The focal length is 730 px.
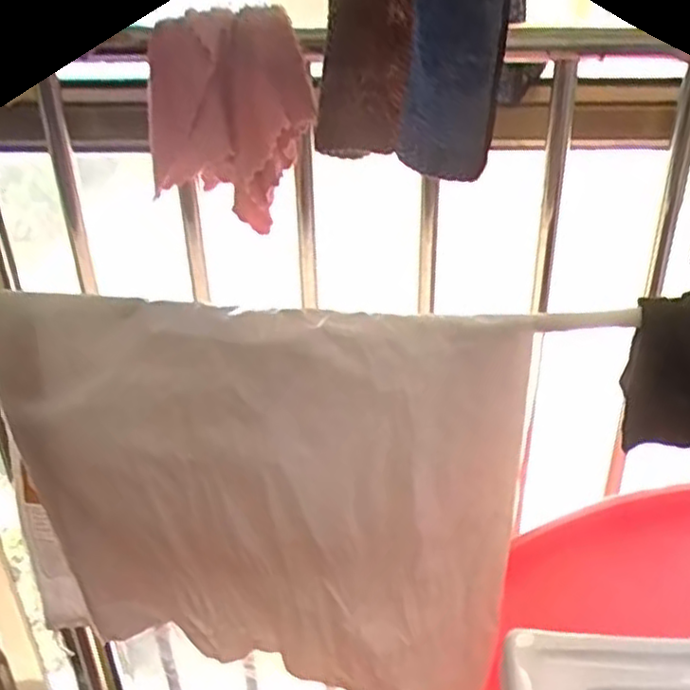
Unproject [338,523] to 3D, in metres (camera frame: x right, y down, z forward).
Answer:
(-0.005, 0.156, 0.633)

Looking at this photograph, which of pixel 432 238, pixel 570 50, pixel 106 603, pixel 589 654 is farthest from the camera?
pixel 106 603

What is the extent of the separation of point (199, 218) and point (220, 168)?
2.39 inches

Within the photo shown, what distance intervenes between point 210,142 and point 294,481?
30.6 cm

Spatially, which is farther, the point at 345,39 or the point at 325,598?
the point at 325,598

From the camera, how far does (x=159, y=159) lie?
675 millimetres

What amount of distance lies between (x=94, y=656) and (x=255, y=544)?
0.56 m

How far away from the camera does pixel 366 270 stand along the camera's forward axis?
757 millimetres

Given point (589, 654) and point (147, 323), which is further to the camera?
point (147, 323)

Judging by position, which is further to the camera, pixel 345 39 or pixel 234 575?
pixel 234 575

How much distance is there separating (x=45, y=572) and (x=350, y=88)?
1.914 feet

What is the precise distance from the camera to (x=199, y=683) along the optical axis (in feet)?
3.38

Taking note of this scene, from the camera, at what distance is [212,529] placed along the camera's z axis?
0.66 metres

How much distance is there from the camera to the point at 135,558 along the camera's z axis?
70.4cm

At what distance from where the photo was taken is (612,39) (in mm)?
616

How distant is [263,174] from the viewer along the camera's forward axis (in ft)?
2.08

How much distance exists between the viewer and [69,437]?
0.64 metres

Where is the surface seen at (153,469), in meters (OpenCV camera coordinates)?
(-0.169, 0.110, 0.647)

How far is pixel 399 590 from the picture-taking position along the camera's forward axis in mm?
657

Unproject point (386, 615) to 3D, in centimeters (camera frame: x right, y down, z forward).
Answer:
(3.8, 24.8, 66.3)

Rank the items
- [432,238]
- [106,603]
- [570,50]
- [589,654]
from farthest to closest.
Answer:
[106,603] > [432,238] > [570,50] > [589,654]

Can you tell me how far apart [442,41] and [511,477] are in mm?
367

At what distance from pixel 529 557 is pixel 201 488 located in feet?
1.17
